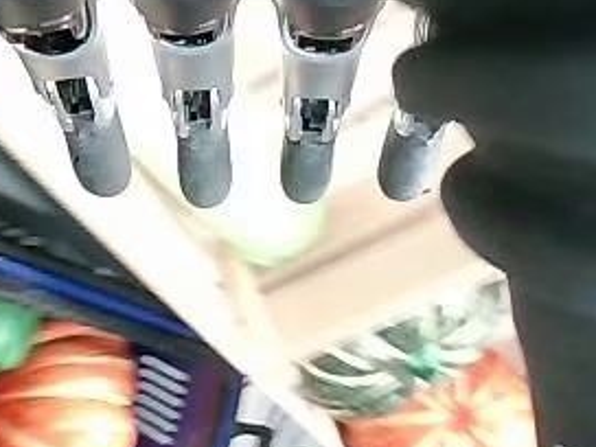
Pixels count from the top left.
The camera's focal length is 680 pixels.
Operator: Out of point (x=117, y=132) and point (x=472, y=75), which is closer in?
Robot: point (x=472, y=75)
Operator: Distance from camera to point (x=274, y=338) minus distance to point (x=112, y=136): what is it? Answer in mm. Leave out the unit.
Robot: 394
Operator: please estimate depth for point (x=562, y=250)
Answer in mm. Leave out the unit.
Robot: 66
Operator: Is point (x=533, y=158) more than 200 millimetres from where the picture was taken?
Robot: No
